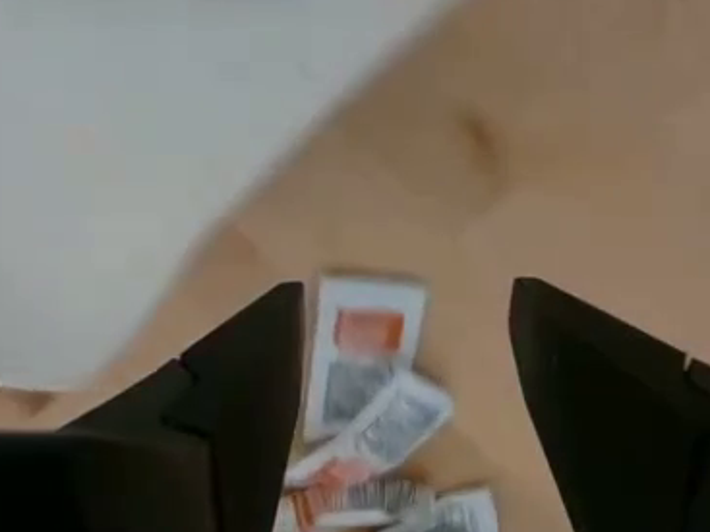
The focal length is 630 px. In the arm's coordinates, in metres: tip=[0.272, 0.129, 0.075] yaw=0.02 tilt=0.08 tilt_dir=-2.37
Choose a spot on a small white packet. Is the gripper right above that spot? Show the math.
Small white packet: pixel (409, 409)
Going straight down, the gripper lands at: (399, 153)
Offset right in the picture ≈ 0.006 m
Offset up in the picture ≈ -0.085 m
Picture right, in the arm's axes = (cos(yaw), sin(yaw)) = (cos(0.02), sin(0.02)) = (1.000, 0.020)
Picture up, in the arm's axes = (-sin(yaw), cos(yaw)) = (-0.020, 1.000)
Move = offset right × picture right + offset up × picture up = 0.006 × (1.000, 0.020) + (-0.085) × (-0.020, 1.000) = (0.008, -0.085) m
Goal = tip + move = (0.272, 0.129) + (0.008, -0.085) = (0.280, 0.044) m
Distance to move = √(0.008² + (-0.085)²) = 0.085 m
Lined up (within 0.02 m)? 0.085 ≥ 0.02, so no
